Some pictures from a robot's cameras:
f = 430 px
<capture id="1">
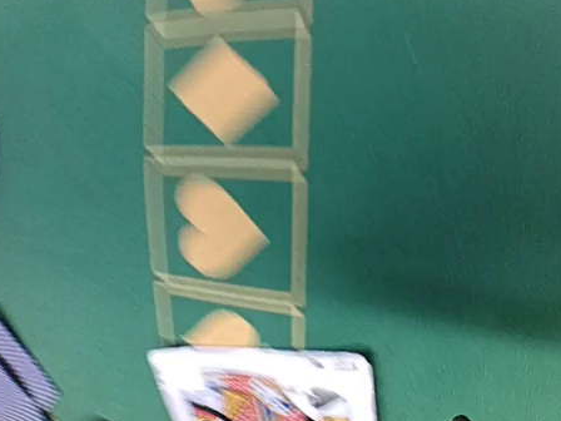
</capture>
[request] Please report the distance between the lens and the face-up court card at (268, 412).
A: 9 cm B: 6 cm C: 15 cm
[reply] C
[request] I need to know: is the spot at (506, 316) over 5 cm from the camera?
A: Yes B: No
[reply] A
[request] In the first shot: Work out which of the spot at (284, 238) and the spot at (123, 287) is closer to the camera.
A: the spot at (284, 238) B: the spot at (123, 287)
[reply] A
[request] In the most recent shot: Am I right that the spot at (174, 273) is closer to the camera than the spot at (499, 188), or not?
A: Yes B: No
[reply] B
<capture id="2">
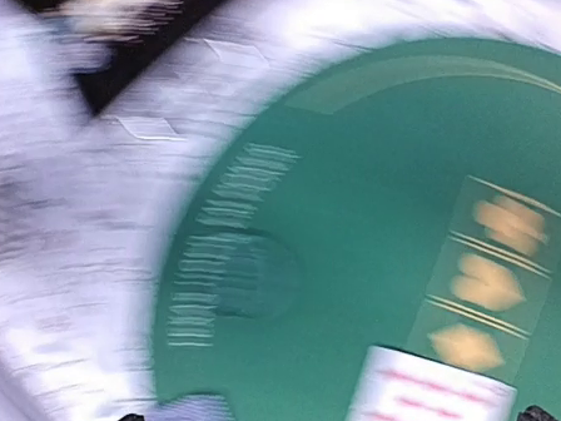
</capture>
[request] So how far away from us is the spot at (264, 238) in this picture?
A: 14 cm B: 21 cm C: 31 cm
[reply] C
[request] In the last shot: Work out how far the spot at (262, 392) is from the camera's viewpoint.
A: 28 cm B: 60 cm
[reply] A
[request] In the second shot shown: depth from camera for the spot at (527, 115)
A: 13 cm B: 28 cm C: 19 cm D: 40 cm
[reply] B
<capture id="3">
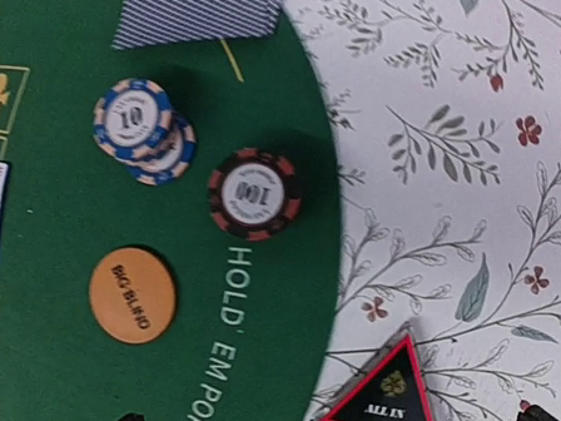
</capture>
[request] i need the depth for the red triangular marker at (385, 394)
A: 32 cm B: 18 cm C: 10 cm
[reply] B
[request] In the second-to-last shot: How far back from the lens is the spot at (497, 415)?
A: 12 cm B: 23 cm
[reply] B
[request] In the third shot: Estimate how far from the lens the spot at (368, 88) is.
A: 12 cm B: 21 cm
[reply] B
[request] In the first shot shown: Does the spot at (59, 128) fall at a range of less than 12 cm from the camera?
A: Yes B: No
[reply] B
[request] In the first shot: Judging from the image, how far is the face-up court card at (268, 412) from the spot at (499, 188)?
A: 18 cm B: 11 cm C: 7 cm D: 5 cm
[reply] B
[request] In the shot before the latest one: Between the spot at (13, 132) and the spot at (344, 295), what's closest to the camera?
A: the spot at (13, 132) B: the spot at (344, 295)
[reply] B
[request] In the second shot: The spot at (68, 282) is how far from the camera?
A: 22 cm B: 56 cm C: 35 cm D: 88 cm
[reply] C
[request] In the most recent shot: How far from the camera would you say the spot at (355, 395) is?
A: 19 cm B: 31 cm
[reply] A
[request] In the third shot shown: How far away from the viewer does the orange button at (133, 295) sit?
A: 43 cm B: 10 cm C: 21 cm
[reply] C
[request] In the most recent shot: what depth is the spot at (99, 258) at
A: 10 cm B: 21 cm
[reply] B
